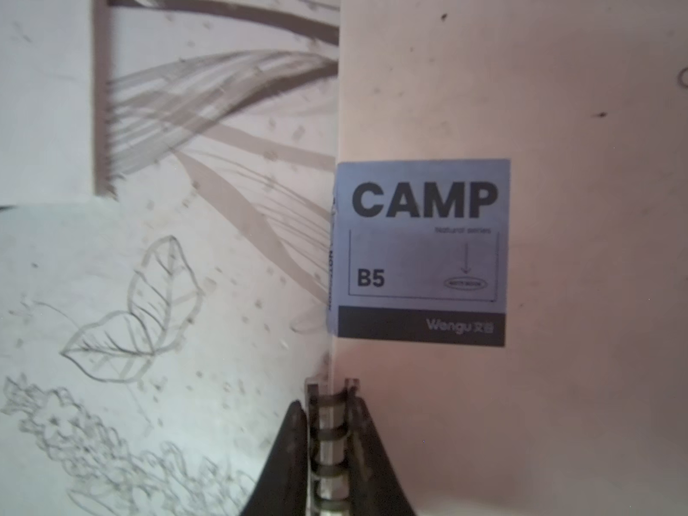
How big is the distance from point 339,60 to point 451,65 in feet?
0.12

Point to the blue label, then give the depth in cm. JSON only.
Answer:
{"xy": [421, 251], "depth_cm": 9.7}

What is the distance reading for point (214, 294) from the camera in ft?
0.35

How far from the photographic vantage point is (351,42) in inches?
3.99

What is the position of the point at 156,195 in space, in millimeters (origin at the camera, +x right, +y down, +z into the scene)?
(-73, -22, 107)

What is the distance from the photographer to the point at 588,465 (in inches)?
3.86

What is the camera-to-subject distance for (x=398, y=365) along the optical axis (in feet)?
0.32

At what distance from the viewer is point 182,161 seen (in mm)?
106

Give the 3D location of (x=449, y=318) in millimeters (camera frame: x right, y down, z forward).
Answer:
(34, 18, 97)

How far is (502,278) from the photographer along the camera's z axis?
0.10m

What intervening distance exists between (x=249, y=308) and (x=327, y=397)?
0.04m

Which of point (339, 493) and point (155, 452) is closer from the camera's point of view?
point (339, 493)

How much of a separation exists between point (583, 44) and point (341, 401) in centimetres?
13.0

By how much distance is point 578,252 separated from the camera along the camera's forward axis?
0.317 feet

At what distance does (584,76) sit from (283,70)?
0.10m

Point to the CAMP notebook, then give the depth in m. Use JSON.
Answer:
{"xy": [545, 268], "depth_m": 0.097}

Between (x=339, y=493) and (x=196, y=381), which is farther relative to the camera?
(x=196, y=381)

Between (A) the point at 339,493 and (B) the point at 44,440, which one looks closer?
(A) the point at 339,493

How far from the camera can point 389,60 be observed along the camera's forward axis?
9.9 cm
